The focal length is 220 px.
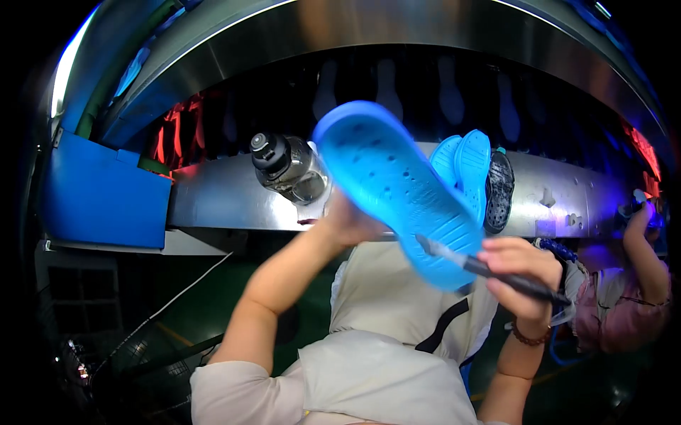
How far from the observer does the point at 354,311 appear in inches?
16.35

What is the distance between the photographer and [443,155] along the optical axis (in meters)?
0.48

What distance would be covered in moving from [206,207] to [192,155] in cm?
35.9

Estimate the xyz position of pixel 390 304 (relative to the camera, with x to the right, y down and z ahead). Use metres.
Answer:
(0.075, 0.153, 0.394)

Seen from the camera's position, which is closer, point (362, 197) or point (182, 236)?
point (362, 197)

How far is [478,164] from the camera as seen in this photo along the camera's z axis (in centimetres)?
44.0

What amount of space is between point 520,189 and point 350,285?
1.669 feet

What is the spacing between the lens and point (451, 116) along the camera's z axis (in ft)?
1.78

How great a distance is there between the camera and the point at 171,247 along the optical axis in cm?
66.4

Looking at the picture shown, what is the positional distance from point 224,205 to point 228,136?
0.30m

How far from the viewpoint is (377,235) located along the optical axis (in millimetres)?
295

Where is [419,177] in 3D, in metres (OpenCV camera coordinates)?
(0.064, -0.045, 0.197)

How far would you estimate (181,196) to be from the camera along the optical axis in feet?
2.12

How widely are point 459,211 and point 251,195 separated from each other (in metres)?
0.56

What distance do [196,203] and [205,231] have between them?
16.9cm

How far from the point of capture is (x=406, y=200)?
0.21m

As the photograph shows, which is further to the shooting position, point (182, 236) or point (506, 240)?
point (182, 236)

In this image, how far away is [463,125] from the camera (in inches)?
22.63

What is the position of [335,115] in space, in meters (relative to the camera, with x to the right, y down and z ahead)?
(-0.013, -0.089, 0.163)

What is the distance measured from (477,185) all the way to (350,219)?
0.34 m
